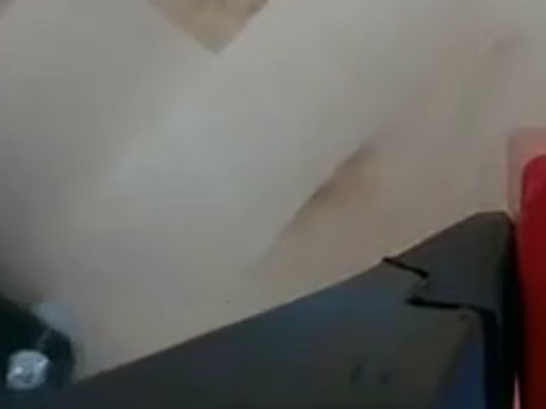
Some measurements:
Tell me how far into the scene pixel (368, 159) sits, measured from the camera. 9.4 inches.
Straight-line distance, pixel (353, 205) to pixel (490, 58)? 2.3 inches.
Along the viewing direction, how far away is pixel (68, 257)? 9.6 inches.
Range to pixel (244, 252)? 9.7 inches.
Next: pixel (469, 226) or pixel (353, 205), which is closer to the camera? Pixel (469, 226).
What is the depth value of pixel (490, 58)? 9.0 inches.
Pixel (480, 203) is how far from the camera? 9.6 inches.
